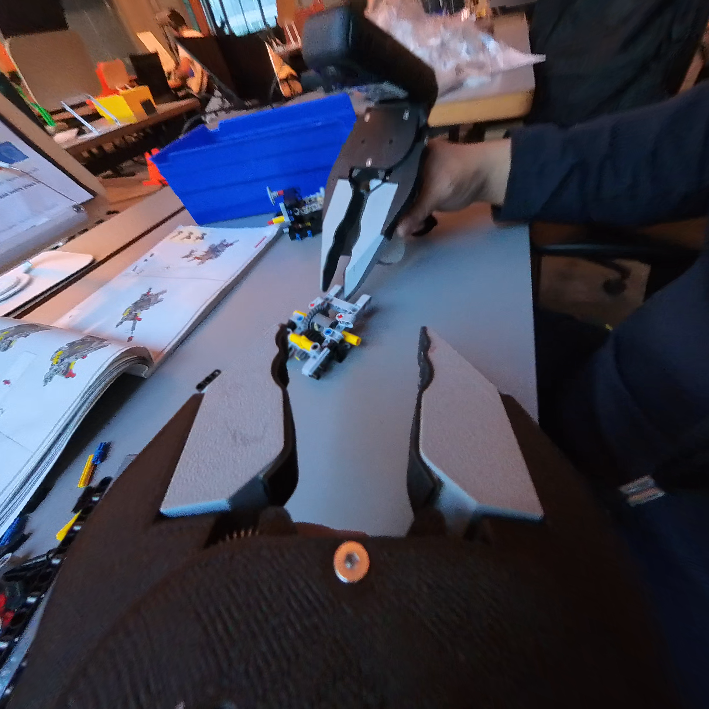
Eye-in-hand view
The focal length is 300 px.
Length of the straight line joining the surface at (39, 319) and the surface at (83, 313)? roughly 2.8 inches
From where this photo was taken, how far away is the surface at (130, 290)? roughly 14.5 inches
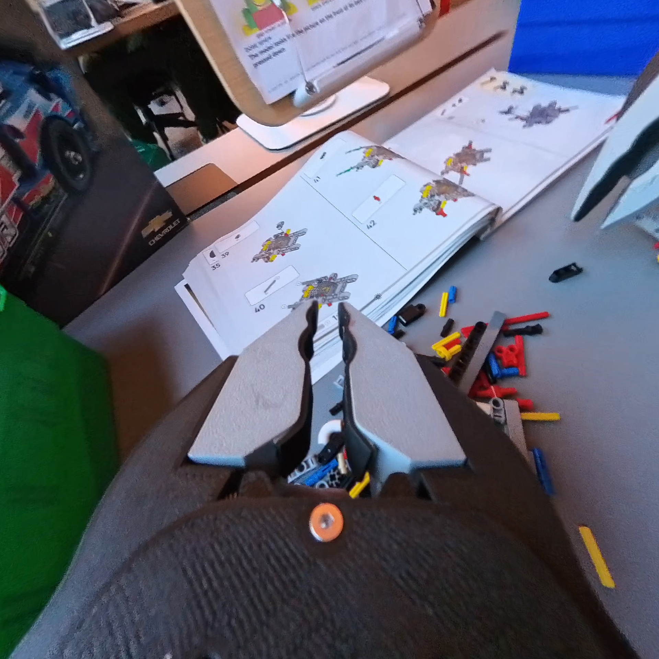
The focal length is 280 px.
Length of the straight line joining the surface at (252, 252) and the surface at (49, 60)? roughly 7.9 inches
From where this photo was taken, how far away is the surface at (252, 252)? roughly 11.8 inches
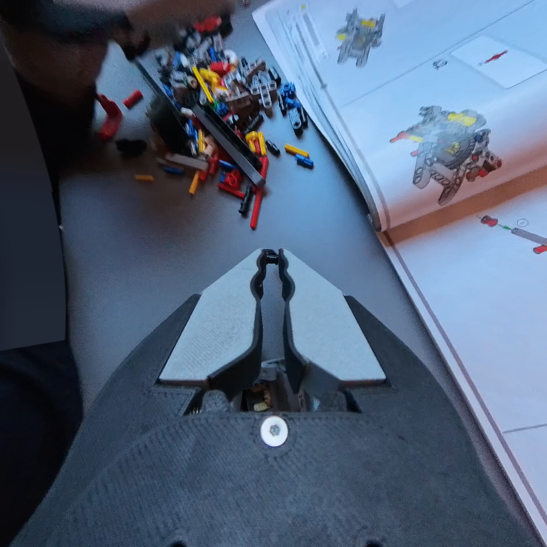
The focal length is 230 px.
Length of the straight line joining the surface at (169, 290) and the surface at (358, 230)? roughly 6.6 inches
From where this photo was taken, how far away is the surface at (51, 58)? roughly 7.1 inches
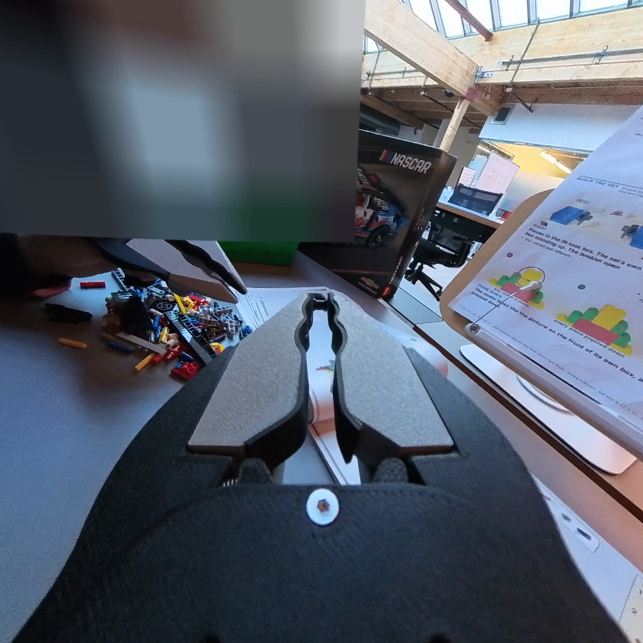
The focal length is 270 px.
Length of the straight line joining the surface at (433, 428) and the surface at (521, 461)? roughly 0.8 inches
From where this photo was taken, how far away is the surface at (508, 423)? roughly 12.9 inches
